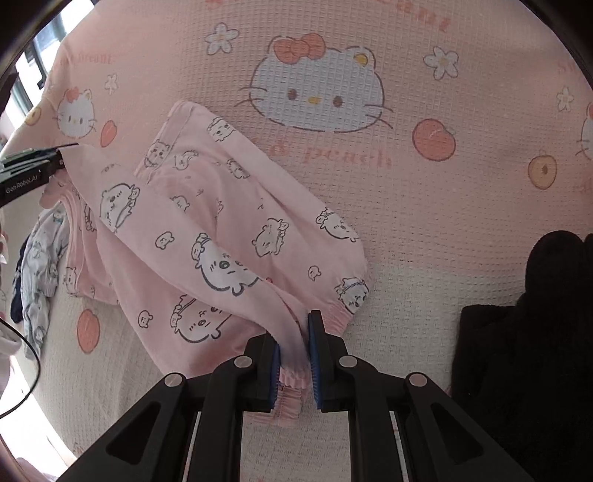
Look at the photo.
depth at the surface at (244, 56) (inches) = 8.0
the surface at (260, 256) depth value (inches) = 7.3
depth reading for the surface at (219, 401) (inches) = 2.2
